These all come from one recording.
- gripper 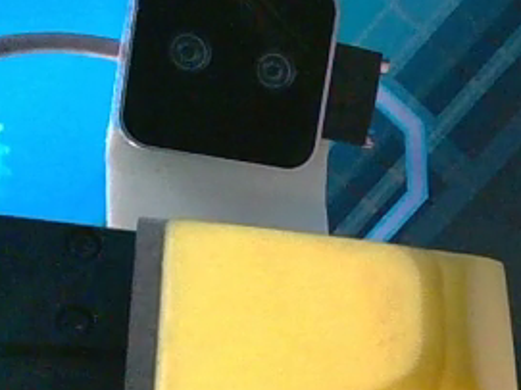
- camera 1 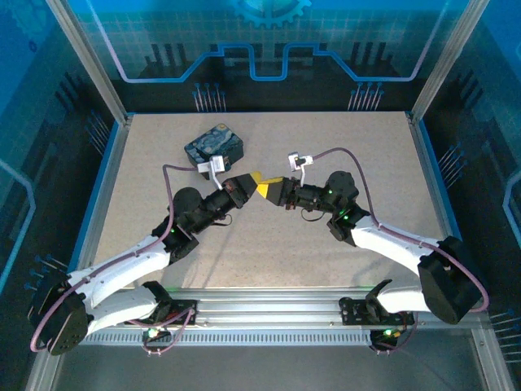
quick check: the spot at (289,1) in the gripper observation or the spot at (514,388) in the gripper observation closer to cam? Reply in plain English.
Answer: Closer: the spot at (514,388) in the gripper observation
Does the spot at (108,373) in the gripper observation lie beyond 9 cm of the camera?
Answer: Yep.
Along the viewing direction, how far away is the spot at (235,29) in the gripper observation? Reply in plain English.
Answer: The spot at (235,29) in the gripper observation sits about 16.2 cm away.
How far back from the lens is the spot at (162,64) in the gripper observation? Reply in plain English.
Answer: 15.9 cm or so.
